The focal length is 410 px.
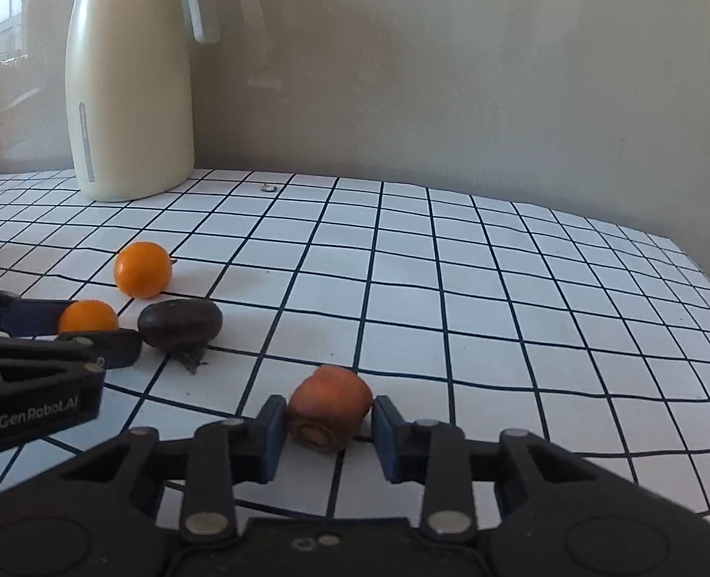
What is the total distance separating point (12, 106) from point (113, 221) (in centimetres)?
39.3

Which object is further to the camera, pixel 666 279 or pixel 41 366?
pixel 666 279

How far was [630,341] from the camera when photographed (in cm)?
24.0

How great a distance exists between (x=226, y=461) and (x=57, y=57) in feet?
1.980

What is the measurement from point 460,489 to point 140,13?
0.406 metres

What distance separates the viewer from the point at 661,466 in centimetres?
15.4

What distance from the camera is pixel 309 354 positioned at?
208 mm

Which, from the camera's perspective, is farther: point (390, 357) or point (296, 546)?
point (390, 357)

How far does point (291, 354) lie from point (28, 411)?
135 millimetres

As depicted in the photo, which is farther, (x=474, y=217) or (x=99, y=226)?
(x=474, y=217)

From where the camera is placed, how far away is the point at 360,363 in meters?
0.205

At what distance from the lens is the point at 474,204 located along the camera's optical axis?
0.407m

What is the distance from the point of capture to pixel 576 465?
71 millimetres

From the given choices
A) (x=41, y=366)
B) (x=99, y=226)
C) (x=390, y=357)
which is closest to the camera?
(x=41, y=366)

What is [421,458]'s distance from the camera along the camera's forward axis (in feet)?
0.313

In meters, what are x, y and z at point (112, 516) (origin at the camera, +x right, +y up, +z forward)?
(-0.037, -0.035, 0.049)

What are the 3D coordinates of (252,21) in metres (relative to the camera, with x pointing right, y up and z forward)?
(-0.105, 0.291, 0.369)

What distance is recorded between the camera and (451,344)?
22.4 cm

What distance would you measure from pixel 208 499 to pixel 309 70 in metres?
0.431

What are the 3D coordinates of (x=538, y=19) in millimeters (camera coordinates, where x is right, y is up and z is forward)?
(197, 284, 335)

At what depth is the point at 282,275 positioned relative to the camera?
0.268 m

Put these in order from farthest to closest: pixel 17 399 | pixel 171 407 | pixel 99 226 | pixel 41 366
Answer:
pixel 99 226
pixel 171 407
pixel 41 366
pixel 17 399

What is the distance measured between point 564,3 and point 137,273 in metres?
0.472
